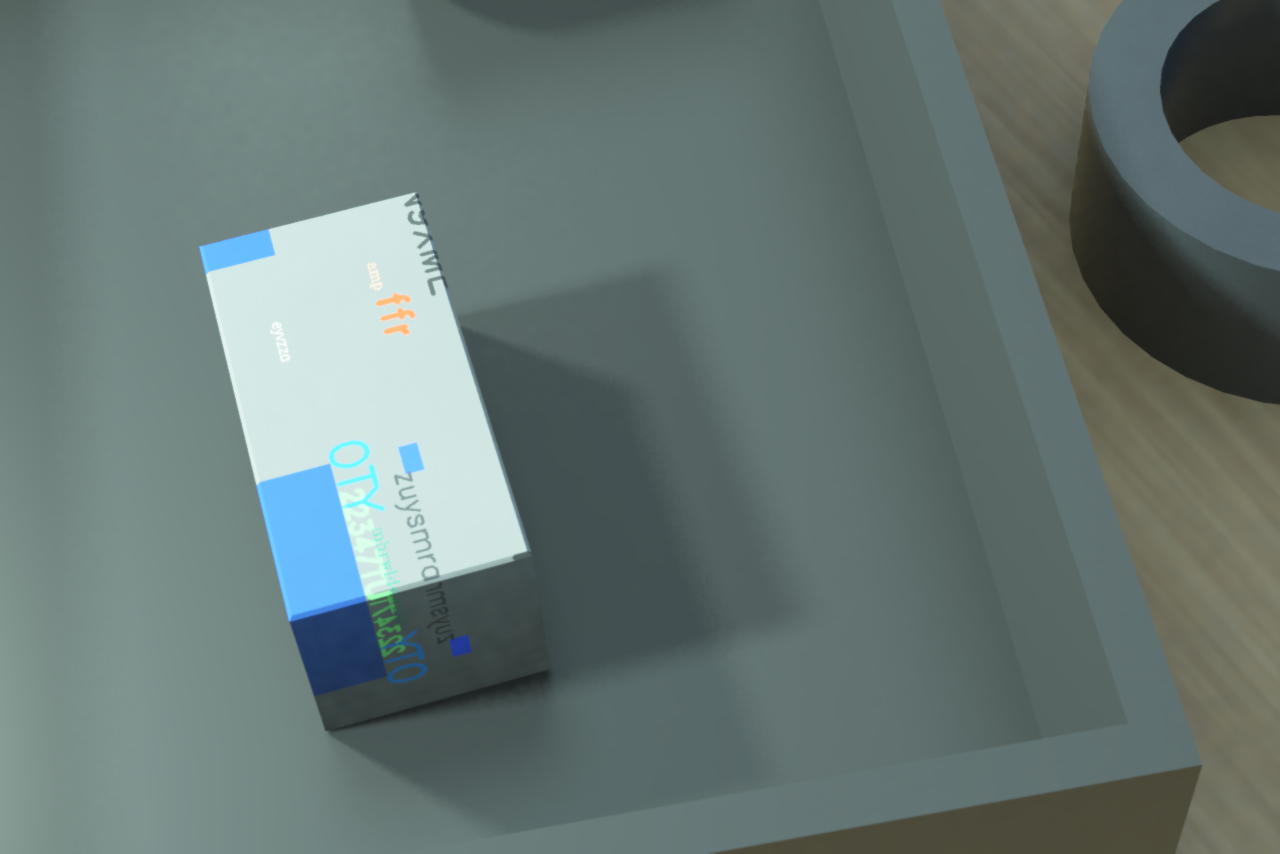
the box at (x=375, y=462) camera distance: 510 mm.
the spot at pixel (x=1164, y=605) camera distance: 540 mm.
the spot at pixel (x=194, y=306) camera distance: 599 mm.
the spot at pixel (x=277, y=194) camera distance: 618 mm.
